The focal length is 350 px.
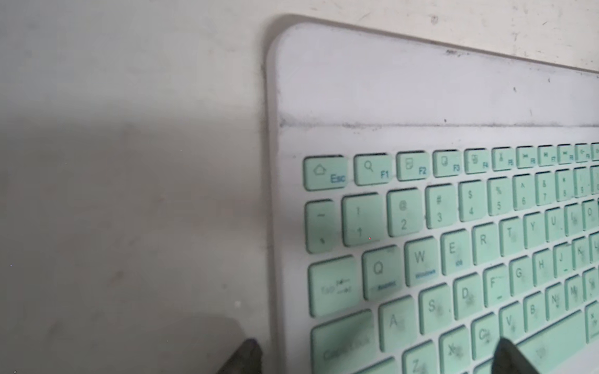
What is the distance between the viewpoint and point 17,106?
3.35 inches

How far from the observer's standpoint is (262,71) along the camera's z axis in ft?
0.335

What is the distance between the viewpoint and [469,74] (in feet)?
0.385

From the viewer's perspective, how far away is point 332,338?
0.326 feet

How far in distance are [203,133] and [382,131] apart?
50mm

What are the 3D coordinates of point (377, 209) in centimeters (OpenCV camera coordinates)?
(2.4, 0.6, 10.4)

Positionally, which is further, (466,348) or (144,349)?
(466,348)

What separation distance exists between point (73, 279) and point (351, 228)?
64mm

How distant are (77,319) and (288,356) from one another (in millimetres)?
47

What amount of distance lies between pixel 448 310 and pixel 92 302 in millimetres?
98

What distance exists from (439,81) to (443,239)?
2.00 inches

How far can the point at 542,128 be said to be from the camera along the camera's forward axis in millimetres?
135

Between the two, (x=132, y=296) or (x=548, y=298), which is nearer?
(x=132, y=296)

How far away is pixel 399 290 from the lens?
10.6cm

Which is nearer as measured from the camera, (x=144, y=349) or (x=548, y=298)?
(x=144, y=349)

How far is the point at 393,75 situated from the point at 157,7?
0.065 metres

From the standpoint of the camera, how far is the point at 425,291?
10.9cm

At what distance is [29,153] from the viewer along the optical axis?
3.40 inches

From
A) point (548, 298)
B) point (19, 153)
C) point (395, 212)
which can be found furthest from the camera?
point (548, 298)

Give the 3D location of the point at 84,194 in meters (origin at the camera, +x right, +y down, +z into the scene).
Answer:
(-0.046, 0.001, 0.090)

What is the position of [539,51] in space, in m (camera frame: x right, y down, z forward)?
(0.117, -0.062, 0.148)

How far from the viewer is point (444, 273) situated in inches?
4.43

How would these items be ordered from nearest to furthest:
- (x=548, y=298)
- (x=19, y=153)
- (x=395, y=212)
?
(x=19, y=153), (x=395, y=212), (x=548, y=298)
